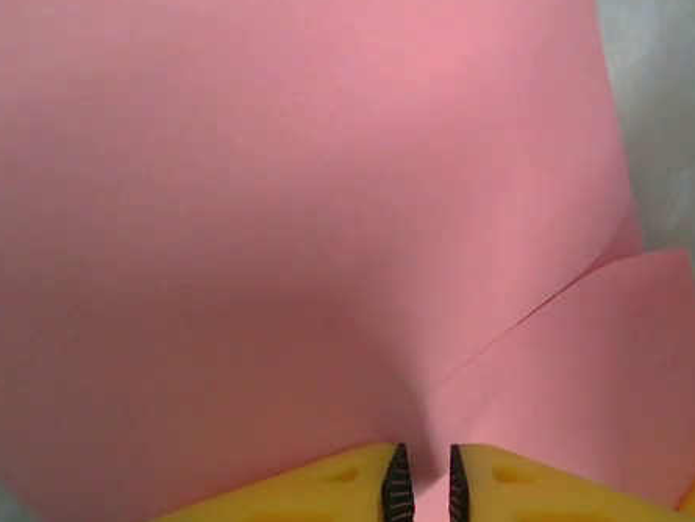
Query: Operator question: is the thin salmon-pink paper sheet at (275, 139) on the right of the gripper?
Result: No
